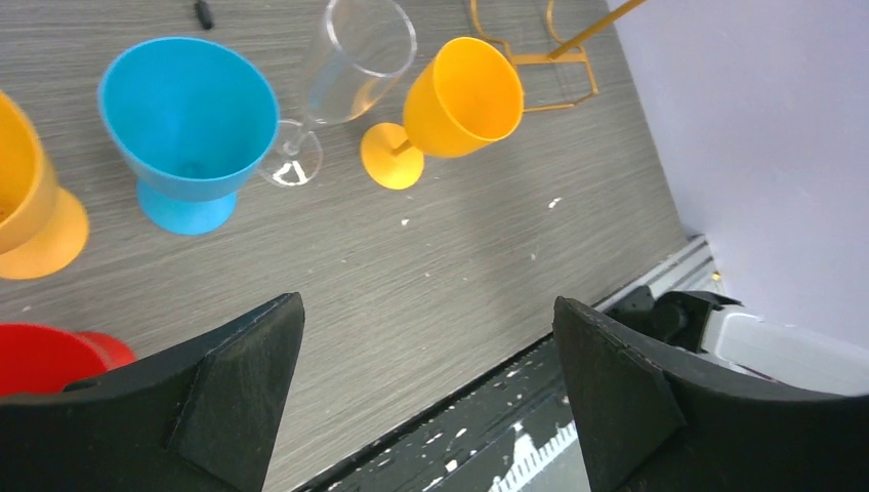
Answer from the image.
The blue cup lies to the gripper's left.
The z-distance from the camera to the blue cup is 288 millimetres.
